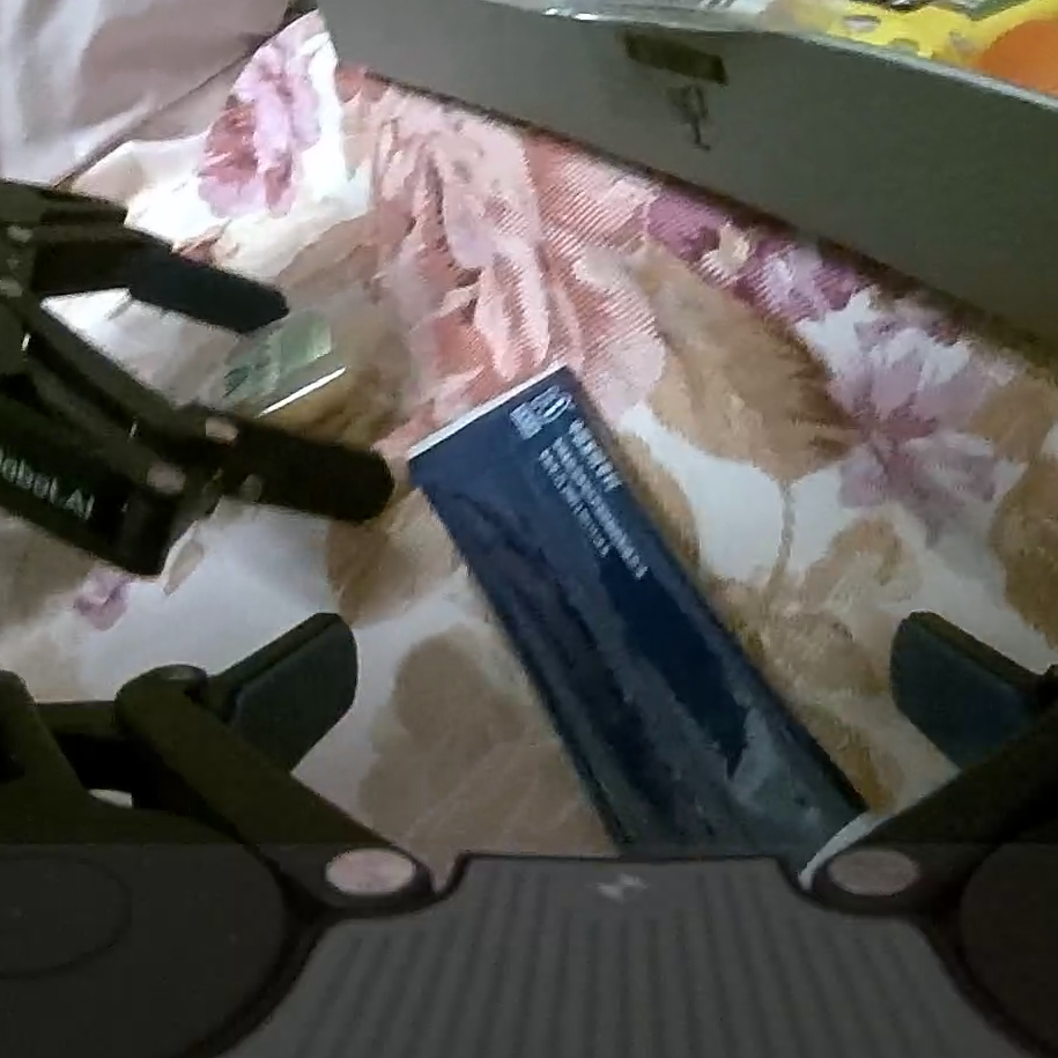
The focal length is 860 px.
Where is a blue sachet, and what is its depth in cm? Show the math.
Position in the image: (613, 609)
Edges: (541, 702), (701, 593)
Span in pixels = √((701 - 541)² + (702 - 593)²) = 194 px
Real span ≈ 3.7 cm
Depth = focal length × real span / span in pixels = 860 × 3.7 / 194 = 16.4 cm
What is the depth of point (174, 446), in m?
0.146
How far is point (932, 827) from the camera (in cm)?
6.1
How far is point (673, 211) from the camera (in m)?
0.177
